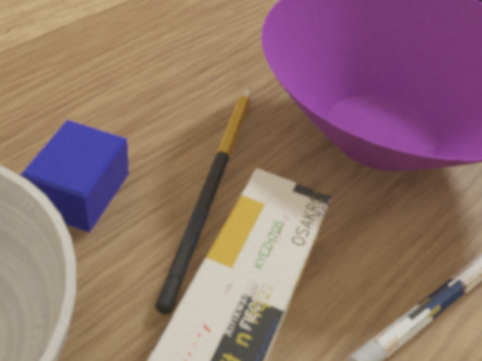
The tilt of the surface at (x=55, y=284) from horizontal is 65°.
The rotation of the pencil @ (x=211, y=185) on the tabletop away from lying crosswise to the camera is 76°.
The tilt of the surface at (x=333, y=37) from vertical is 41°.
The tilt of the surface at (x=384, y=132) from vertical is 90°.
